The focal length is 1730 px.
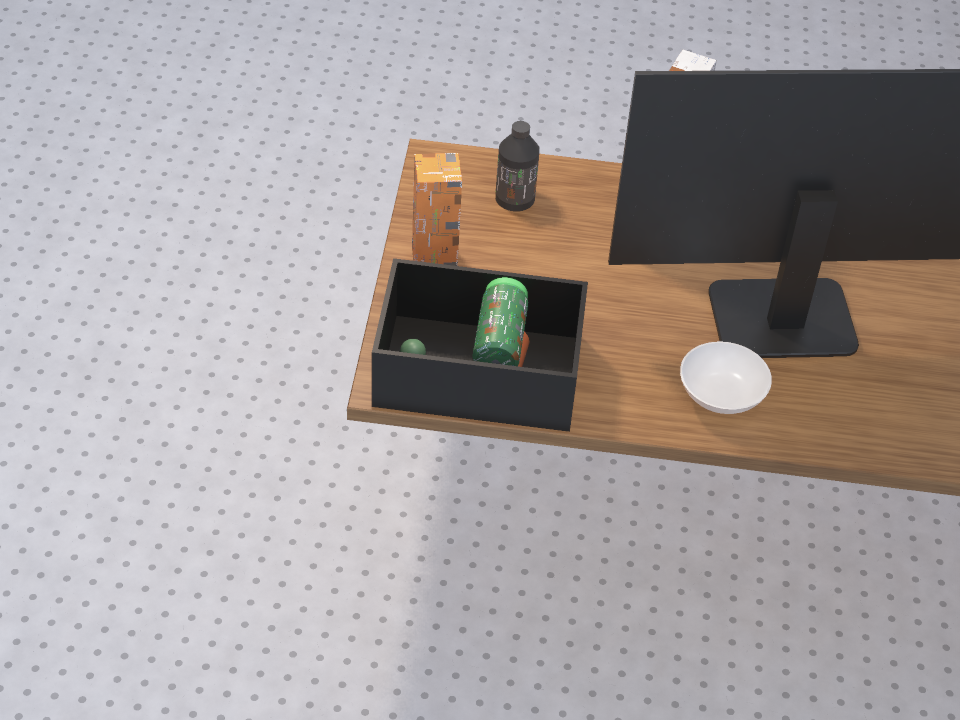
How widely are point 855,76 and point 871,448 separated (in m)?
0.562

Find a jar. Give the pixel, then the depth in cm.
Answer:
(501, 323), 254.4 cm

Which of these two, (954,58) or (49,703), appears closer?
(49,703)

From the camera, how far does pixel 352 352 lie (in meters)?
3.595

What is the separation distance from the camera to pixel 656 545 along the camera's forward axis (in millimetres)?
3293

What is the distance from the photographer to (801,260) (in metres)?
2.636

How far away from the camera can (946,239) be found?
2.664 metres

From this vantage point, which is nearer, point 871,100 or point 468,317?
point 871,100

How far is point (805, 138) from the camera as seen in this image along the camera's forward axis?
2492 millimetres

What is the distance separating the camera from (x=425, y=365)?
2.525 m

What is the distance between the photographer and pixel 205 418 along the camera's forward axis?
3.453 metres

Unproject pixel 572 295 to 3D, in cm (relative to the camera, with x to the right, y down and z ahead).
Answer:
(14.2, -9.9, 265.4)

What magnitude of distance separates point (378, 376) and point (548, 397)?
0.252 metres

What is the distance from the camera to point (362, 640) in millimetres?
3116

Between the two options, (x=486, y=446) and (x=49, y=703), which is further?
(x=486, y=446)

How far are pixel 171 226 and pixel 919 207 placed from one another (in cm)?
181.3

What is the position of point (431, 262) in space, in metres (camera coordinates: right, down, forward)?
(-0.078, -0.156, 2.781)

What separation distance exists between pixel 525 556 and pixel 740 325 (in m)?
0.742

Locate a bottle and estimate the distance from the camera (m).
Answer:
(517, 169), 2.851 m
